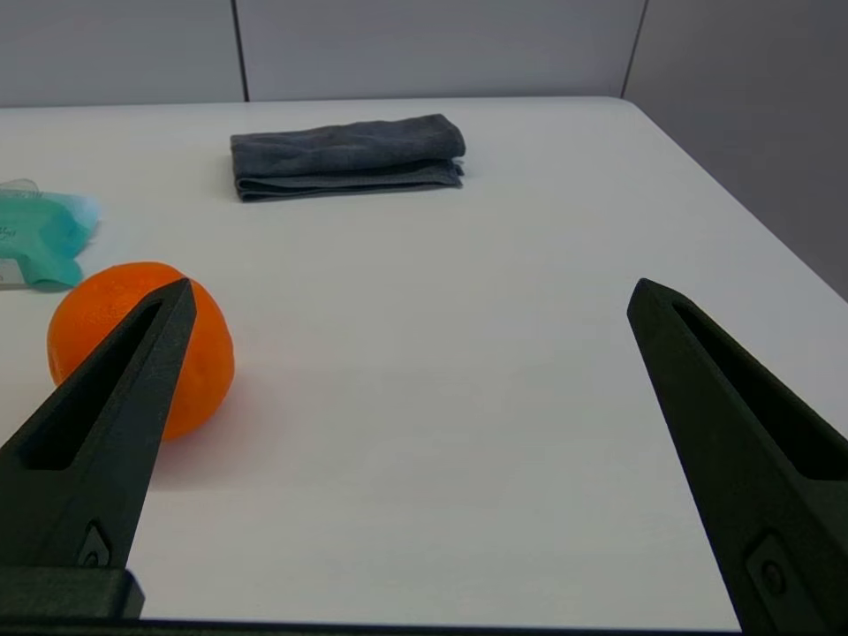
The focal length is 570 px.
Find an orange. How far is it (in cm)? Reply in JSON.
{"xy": [102, 299], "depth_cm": 21.6}
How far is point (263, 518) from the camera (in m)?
0.22
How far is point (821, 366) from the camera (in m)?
0.28
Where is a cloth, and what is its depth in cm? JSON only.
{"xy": [369, 155], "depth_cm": 43.5}
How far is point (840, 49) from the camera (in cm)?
58.5
